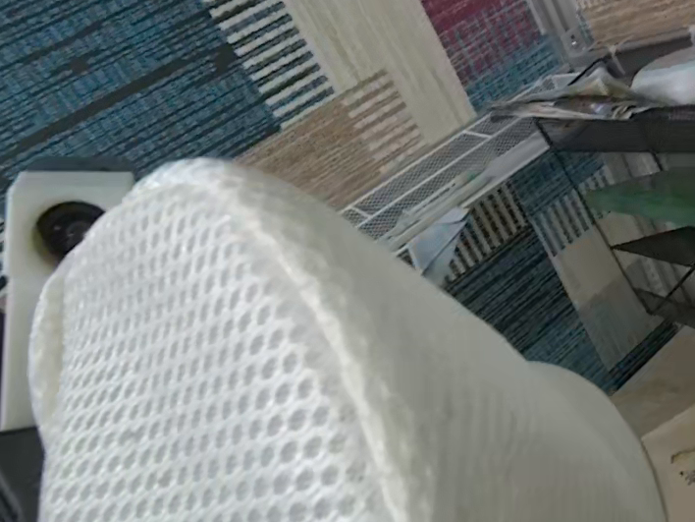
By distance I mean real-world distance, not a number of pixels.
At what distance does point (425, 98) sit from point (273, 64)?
173 millimetres

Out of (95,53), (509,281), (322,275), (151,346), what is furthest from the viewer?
(509,281)

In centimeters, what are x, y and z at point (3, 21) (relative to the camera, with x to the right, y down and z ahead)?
(-29.2, -20.4, 73.5)

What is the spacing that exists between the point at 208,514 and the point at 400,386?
4.2 centimetres

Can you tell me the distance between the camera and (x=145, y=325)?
0.499ft

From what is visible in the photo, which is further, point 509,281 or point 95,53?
point 509,281

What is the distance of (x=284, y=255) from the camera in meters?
0.127

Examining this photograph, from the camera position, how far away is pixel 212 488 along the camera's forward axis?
12.9 cm

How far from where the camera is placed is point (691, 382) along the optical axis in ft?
2.542

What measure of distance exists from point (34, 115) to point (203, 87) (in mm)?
146

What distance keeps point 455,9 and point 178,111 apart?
1.077ft

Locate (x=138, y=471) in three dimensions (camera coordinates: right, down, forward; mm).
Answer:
(-36, 37, 145)

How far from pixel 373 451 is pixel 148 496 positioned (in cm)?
5.3

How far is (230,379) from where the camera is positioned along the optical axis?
0.426 feet

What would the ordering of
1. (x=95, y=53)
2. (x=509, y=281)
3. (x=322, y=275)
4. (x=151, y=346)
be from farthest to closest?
(x=509, y=281), (x=95, y=53), (x=151, y=346), (x=322, y=275)

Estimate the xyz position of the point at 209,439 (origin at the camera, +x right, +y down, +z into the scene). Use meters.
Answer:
(-0.022, 0.029, 0.132)

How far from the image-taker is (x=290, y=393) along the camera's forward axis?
0.392 ft

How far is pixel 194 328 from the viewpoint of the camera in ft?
0.456

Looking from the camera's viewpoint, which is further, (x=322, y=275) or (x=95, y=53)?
(x=95, y=53)

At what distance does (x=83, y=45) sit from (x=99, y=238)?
63.5 centimetres

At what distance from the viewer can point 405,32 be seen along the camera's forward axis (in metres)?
0.805

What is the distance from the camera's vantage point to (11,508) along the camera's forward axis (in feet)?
0.775
